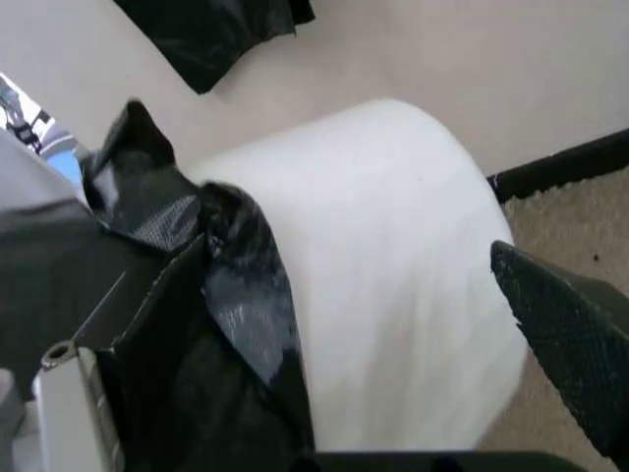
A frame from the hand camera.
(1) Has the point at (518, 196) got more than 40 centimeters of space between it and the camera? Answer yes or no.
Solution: yes
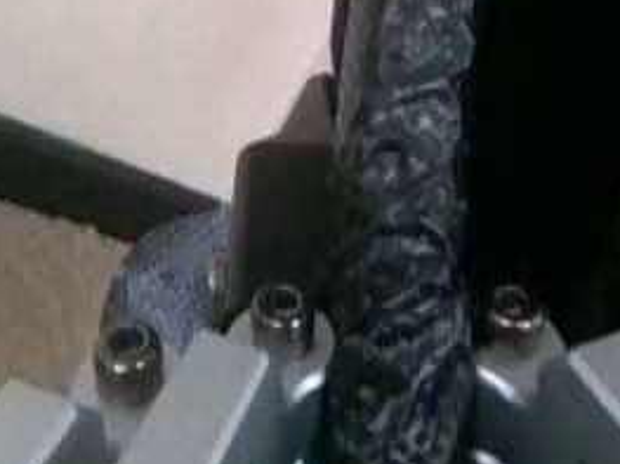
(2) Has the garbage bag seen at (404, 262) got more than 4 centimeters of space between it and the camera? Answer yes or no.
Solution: yes
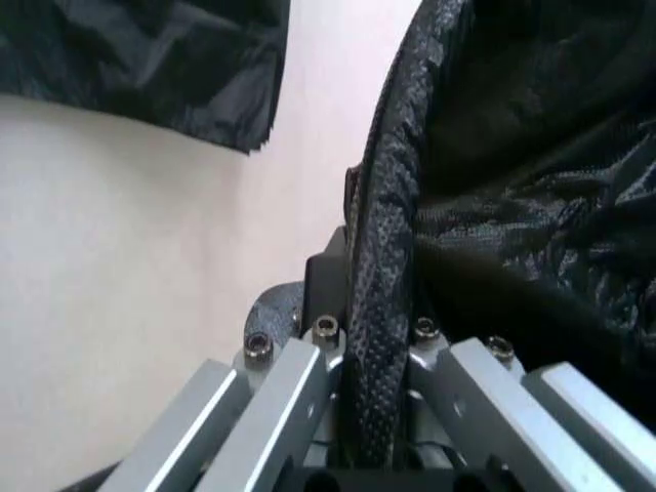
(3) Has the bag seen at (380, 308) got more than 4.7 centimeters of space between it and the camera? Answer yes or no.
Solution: yes
